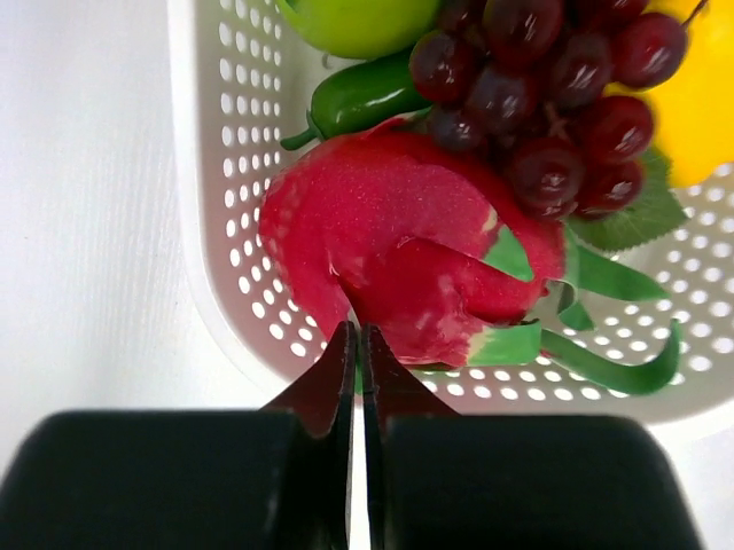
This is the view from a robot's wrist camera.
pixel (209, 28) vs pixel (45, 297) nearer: Pixel (209, 28)
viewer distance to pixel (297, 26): 16.1 cm
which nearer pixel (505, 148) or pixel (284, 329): Pixel (505, 148)
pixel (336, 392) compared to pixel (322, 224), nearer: Pixel (336, 392)
